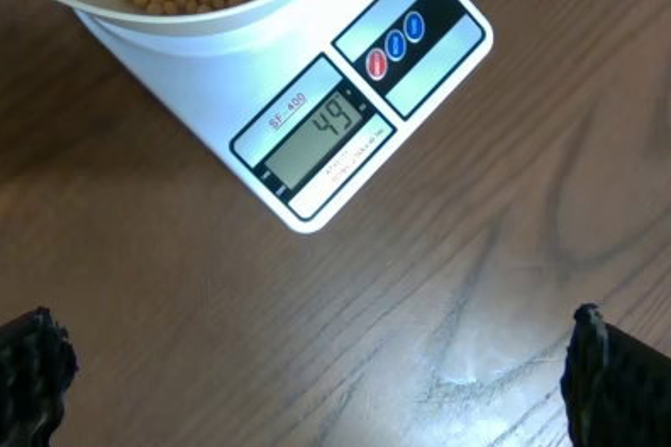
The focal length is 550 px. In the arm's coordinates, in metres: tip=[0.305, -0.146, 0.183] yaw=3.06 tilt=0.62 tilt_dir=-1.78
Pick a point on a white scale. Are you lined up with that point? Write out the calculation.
White scale: at (324, 80)
Going straight down, the gripper lands at: (284, 280)
Gap right in the picture ≈ 0.017 m
Gap up in the picture ≈ 0.100 m
Picture right, in the arm's axes = (cos(yaw), sin(yaw)) = (cos(3.06), sin(3.06)) = (-0.997, 0.082)
Picture up, in the arm's axes = (-sin(yaw), cos(yaw)) = (-0.082, -0.997)
Move = gap right × picture right + gap up × picture up = 0.017 × (-0.997, 0.082) + 0.100 × (-0.082, -0.997) = (-0.025, -0.098) m
Target = tip + move = (0.305, -0.146) + (-0.025, -0.098) = (0.280, -0.244) m
Distance to move = √((-0.025)² + (-0.098)²) = 0.101 m
Lined up (within 0.02 m)? 0.101 ≥ 0.02, so no
